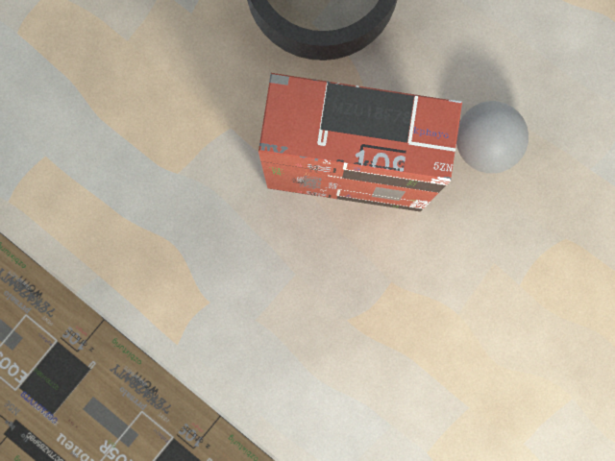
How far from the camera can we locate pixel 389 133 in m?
0.73

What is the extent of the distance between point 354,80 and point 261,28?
0.210ft

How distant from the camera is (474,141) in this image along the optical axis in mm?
890

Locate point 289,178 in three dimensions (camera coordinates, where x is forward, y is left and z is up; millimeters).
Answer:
(841, 10, 29)

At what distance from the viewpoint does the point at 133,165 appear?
0.93 m

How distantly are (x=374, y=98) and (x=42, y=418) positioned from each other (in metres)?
1.07

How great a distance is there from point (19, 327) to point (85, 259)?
82.8cm

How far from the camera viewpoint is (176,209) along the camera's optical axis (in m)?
0.93

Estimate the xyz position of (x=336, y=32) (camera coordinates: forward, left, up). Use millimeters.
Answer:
(884, -17, 114)

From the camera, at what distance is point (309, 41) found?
88.3cm

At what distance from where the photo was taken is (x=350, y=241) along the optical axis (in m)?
0.92

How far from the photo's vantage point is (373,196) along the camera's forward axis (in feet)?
2.86

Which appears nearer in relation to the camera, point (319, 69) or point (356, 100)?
point (356, 100)

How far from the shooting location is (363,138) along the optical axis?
0.73m

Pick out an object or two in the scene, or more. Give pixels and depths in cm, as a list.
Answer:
- ball (492,136): 88.6 cm

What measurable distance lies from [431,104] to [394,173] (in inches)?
1.48

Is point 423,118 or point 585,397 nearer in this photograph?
point 423,118

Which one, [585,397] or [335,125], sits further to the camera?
[585,397]
